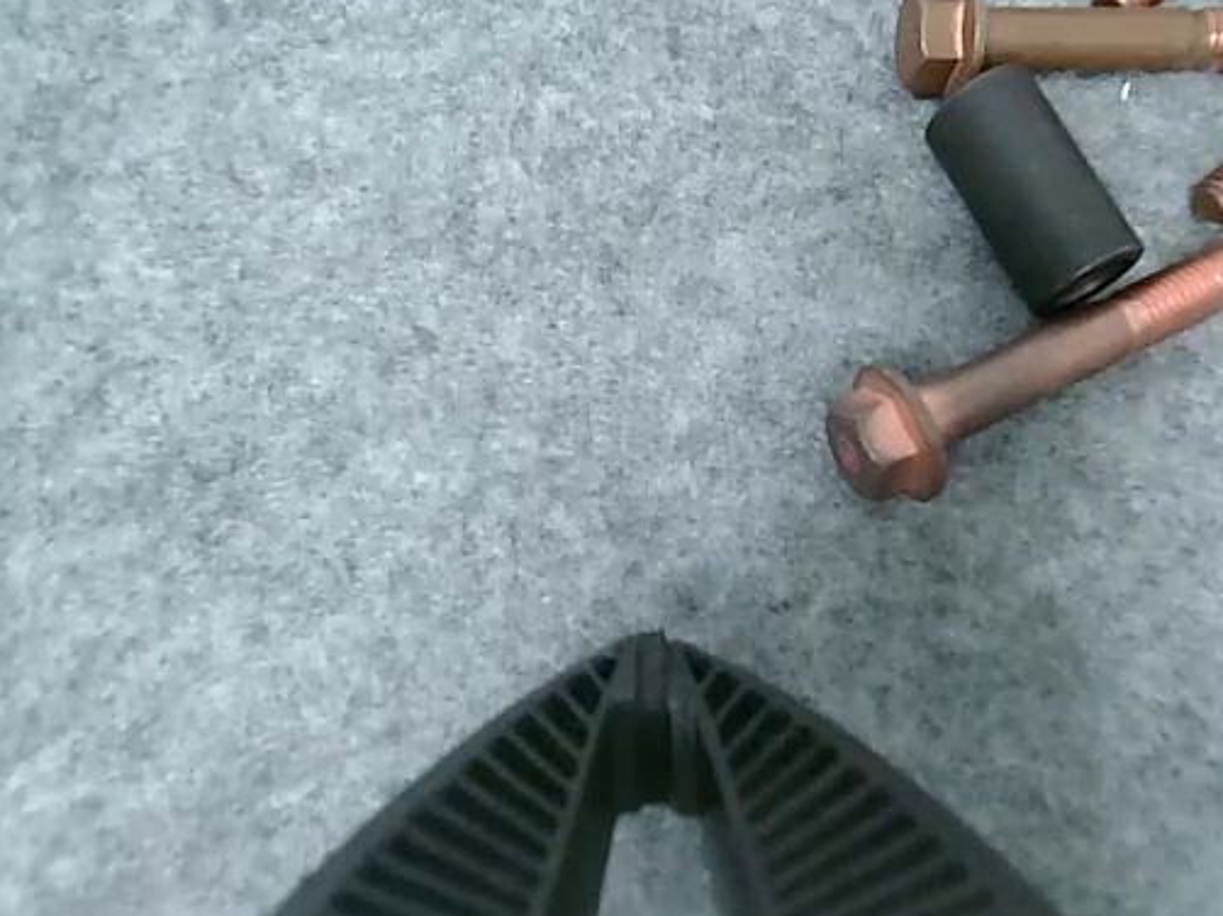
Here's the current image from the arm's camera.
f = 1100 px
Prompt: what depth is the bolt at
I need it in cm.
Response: From where the picture was taken, the bolt is about 15.7 centimeters away.

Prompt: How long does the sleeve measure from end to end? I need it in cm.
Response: The estimated length of the sleeve is 3.6 centimeters.

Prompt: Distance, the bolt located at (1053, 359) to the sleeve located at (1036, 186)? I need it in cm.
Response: The 3D distance between the bolt and the sleeve comes to 2.5 centimeters.

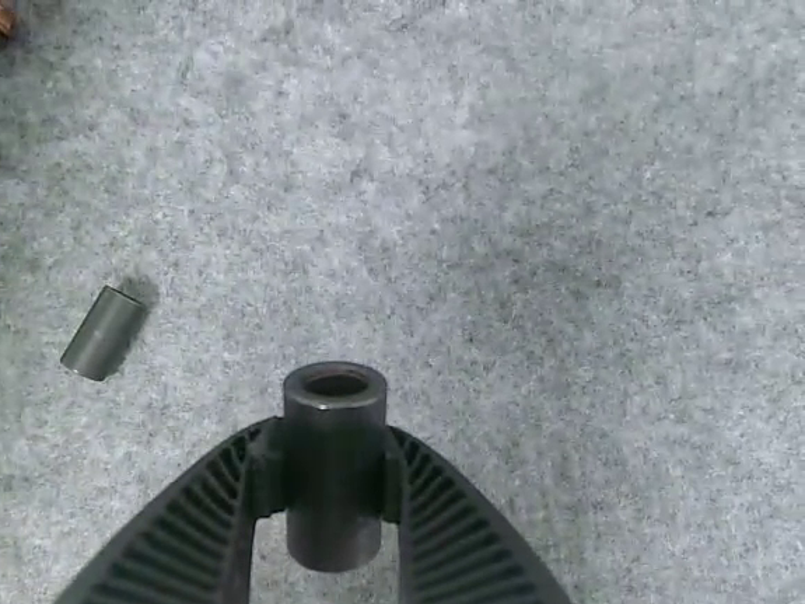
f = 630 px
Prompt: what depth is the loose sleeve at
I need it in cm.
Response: From where the picture was taken, the loose sleeve is about 24.1 centimeters away.

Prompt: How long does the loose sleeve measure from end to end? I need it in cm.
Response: The estimated length of the loose sleeve is 3.5 centimeters.

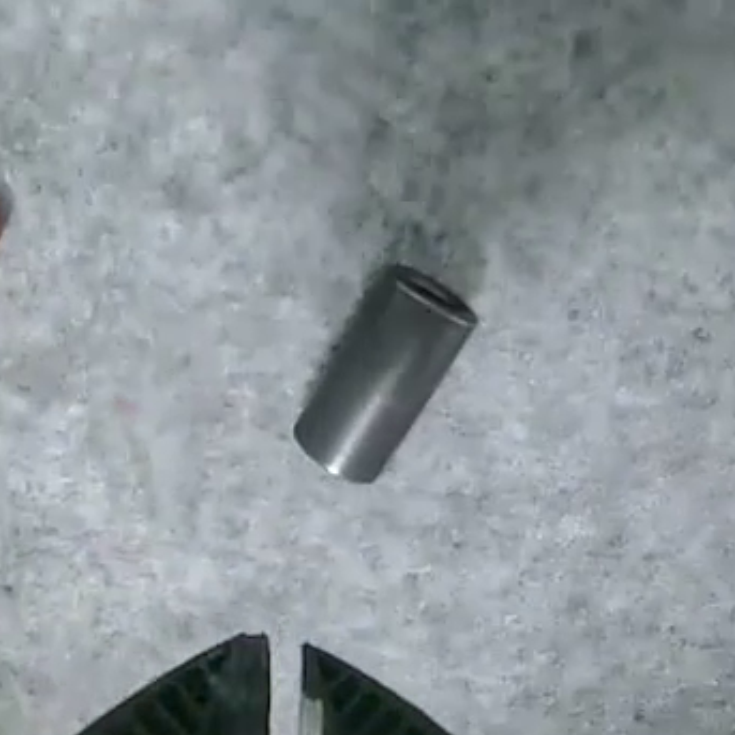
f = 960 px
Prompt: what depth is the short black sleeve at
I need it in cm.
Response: From where the picture was taken, the short black sleeve is about 16.0 centimeters away.

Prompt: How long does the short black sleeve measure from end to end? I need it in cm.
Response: The estimated length of the short black sleeve is 3.7 centimeters.

